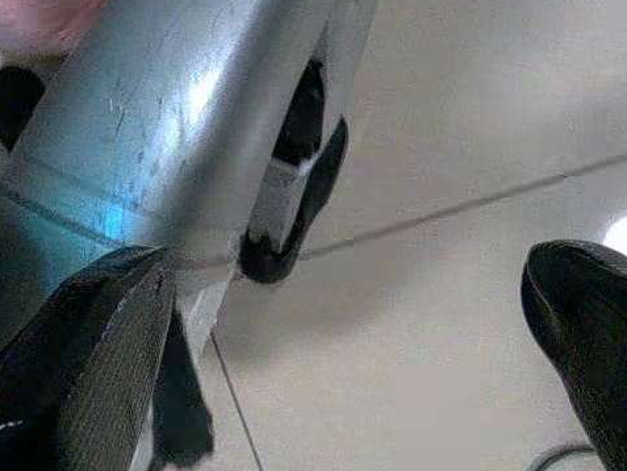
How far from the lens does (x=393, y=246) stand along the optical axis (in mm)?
543

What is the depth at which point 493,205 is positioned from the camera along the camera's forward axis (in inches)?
20.59

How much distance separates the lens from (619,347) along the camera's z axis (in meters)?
0.077

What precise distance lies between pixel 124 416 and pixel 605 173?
1.726ft

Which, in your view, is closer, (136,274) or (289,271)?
(136,274)

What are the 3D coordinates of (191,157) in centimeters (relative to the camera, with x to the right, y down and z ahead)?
(-3.5, -2.2, 15.0)

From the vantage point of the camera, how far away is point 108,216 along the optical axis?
0.142 meters

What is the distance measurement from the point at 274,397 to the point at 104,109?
0.482m

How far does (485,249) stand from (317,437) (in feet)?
0.874

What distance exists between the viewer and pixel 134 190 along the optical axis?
144 mm

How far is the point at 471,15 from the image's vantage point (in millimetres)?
497

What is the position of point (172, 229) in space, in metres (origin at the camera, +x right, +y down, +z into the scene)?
(-0.040, -0.002, 0.148)

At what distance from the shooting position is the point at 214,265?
0.168 metres

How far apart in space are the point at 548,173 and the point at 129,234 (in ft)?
1.519

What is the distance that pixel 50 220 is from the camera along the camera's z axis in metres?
0.142

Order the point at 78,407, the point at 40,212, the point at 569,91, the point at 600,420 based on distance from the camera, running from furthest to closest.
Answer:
the point at 569,91, the point at 40,212, the point at 600,420, the point at 78,407

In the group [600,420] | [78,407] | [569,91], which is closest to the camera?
[78,407]

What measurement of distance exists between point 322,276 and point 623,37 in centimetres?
36.3

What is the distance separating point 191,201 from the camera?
151 mm

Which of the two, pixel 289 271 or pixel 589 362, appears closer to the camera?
pixel 589 362

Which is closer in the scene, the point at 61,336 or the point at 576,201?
the point at 61,336

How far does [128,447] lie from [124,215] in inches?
2.90

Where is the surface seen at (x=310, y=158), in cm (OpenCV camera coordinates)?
(-0.3, -5.2, 35.9)
